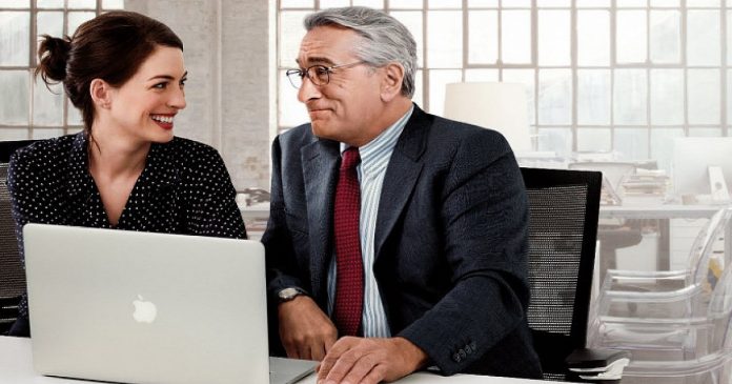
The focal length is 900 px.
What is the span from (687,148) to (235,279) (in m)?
4.65

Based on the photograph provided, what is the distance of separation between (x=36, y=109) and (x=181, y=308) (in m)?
8.00

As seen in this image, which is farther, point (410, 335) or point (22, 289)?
point (22, 289)

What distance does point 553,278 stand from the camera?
1983 millimetres

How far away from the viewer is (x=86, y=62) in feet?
6.96

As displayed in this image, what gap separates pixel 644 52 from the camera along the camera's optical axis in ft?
27.0

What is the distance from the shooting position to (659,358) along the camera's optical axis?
303 centimetres

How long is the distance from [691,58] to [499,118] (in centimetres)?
445

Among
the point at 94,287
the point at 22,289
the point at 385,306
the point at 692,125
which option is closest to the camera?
the point at 94,287

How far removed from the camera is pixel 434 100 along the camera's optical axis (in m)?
8.43

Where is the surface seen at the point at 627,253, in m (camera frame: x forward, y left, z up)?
(7.84, -2.27, -0.53)

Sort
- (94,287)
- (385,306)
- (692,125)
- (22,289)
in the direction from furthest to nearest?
(692,125) > (22,289) > (385,306) > (94,287)

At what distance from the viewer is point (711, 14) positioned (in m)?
8.18

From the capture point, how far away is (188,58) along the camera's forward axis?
26.0 feet

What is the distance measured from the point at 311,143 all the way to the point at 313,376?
2.46 ft

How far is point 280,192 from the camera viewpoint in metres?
2.08

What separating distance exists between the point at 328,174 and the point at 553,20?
267 inches

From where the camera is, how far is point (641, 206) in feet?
17.6

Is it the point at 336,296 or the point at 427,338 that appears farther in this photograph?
the point at 336,296

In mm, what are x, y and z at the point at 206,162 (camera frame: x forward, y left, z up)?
(2133, 376, 70)

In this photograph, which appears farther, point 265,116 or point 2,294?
point 265,116

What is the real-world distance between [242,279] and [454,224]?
646 mm

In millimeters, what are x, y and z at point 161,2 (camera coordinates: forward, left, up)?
(7887, 1786, 1653)
